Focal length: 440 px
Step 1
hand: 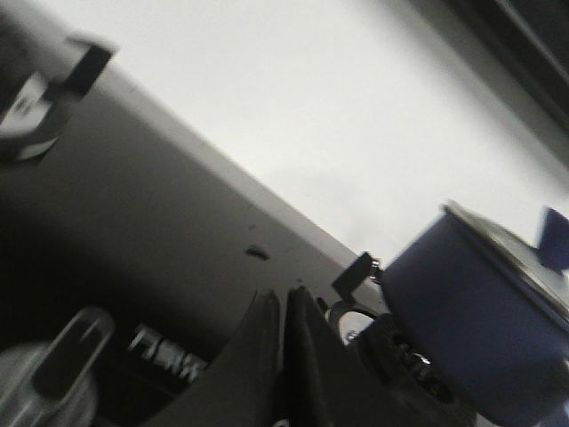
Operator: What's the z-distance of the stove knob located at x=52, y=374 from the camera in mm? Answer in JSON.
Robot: {"answer_mm": 188}
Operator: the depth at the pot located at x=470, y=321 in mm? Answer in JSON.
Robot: {"answer_mm": 288}
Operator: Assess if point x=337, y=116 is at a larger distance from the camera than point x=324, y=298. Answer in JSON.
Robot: {"answer": true}
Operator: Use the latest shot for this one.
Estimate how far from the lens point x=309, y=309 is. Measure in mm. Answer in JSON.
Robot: {"answer_mm": 98}
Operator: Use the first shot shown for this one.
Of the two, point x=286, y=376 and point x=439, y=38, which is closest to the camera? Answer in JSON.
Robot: {"answer": "point x=286, y=376"}
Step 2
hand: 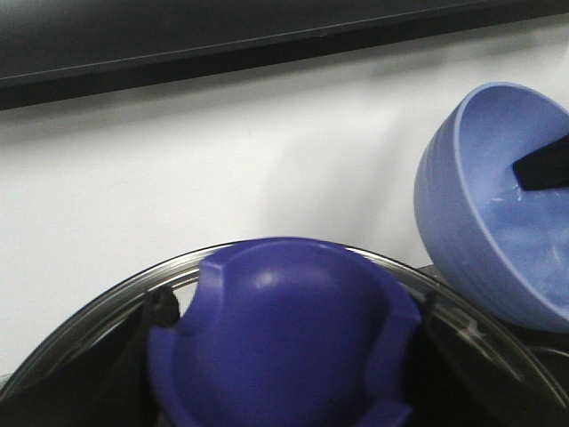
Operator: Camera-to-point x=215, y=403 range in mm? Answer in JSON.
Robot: {"answer_mm": 89}
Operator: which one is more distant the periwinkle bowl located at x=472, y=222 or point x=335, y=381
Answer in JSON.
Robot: {"answer": "periwinkle bowl located at x=472, y=222"}
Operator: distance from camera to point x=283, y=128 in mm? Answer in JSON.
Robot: {"answer_mm": 437}
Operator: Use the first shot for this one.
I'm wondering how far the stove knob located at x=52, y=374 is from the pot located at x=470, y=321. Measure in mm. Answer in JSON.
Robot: {"answer_mm": 242}
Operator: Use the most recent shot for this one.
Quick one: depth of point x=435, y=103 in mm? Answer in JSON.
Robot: {"answer_mm": 466}
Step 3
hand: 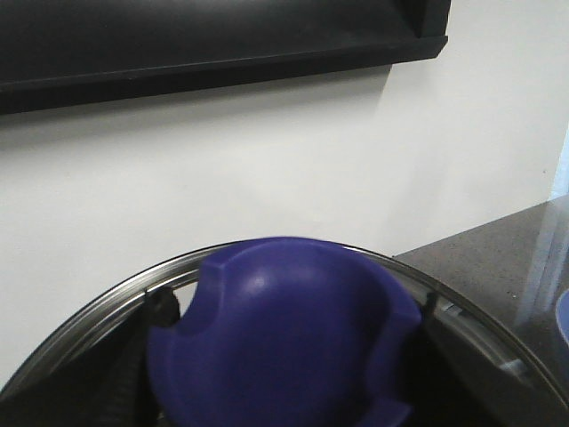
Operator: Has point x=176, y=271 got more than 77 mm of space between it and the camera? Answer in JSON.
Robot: {"answer": true}
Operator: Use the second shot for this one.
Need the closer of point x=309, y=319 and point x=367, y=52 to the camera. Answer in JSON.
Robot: {"answer": "point x=309, y=319"}
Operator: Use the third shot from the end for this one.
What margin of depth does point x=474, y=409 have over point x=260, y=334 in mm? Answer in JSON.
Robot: {"answer_mm": 213}
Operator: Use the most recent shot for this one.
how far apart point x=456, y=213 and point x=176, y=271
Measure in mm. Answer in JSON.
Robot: {"answer_mm": 606}
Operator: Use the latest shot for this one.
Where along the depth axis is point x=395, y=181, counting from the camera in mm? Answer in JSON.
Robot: {"answer_mm": 601}
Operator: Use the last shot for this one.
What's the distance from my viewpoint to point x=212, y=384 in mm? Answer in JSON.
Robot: {"answer_mm": 92}
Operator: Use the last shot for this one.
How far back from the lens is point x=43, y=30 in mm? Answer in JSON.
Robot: {"answer_mm": 308}
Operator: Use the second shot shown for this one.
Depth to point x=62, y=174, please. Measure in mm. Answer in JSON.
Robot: {"answer_mm": 405}
